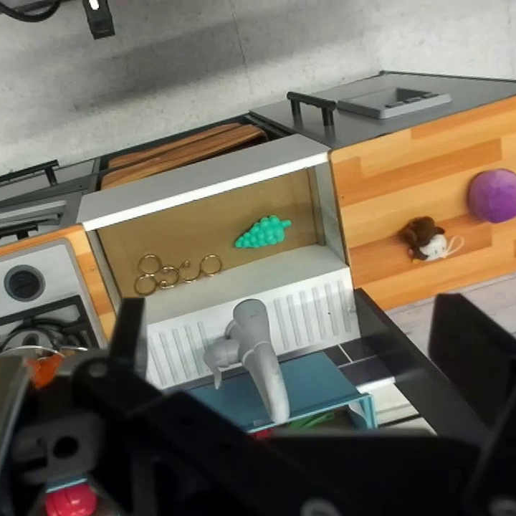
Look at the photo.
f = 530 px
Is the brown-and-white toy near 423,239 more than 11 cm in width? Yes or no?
No

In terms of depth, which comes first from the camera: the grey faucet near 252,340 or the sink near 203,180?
The grey faucet

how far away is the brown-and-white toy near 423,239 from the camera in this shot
66.6 cm

